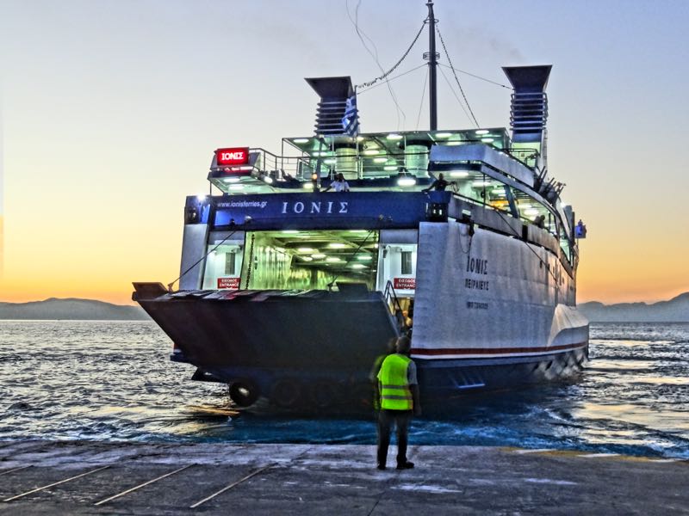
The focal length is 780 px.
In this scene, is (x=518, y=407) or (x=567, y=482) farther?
(x=518, y=407)

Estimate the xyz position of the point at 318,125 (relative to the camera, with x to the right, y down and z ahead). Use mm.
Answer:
(-881, -4431, 26094)

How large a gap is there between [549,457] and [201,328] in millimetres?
8953

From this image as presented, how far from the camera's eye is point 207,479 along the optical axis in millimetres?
8984

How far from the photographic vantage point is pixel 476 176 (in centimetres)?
2100

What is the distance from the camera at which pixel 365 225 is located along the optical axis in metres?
17.8

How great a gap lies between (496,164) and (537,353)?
6184 mm

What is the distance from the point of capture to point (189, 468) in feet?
31.8

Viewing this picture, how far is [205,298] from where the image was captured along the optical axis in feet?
53.1

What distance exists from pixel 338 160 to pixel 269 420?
1013 centimetres

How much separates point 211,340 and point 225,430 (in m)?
2.03

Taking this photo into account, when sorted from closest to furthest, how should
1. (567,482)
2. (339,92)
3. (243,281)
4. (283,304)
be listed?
(567,482)
(283,304)
(243,281)
(339,92)

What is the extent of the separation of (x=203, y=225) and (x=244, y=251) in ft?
3.89

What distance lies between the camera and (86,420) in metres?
19.8

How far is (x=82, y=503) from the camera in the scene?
7844 millimetres

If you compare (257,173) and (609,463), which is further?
(257,173)

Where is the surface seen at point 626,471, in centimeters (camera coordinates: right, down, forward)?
(343, 261, 948)

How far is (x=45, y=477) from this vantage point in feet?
30.2

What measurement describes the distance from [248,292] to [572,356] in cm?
1829

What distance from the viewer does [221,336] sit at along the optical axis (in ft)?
56.6

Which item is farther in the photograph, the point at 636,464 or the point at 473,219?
the point at 473,219

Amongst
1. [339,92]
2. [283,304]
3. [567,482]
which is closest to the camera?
[567,482]

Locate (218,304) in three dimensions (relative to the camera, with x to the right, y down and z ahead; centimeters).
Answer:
(-262, 96, 1619)
